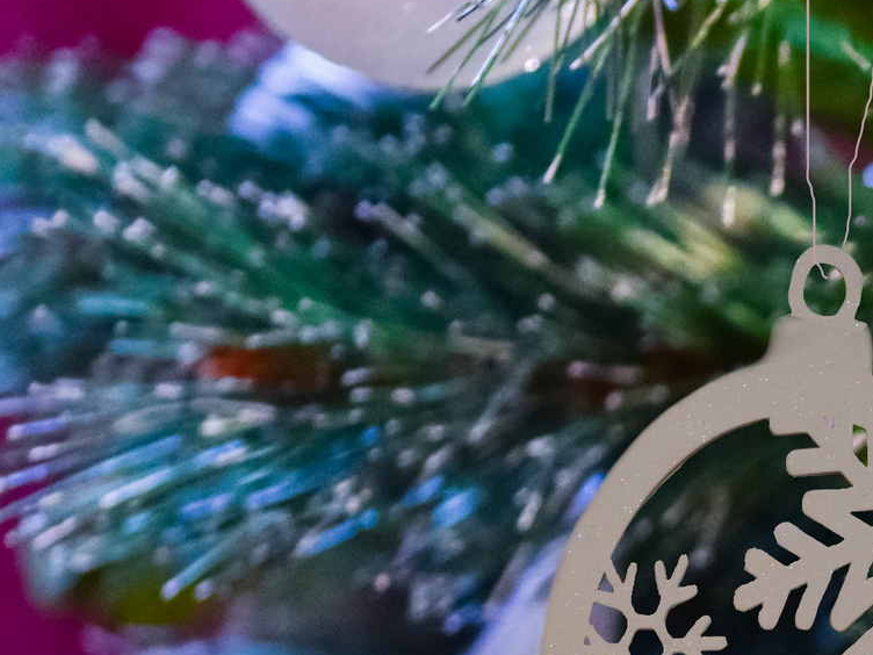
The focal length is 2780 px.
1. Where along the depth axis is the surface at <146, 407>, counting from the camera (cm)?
45.2
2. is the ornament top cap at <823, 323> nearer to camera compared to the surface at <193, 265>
yes
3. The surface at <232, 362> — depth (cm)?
45.3
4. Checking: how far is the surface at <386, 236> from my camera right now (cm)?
48.1
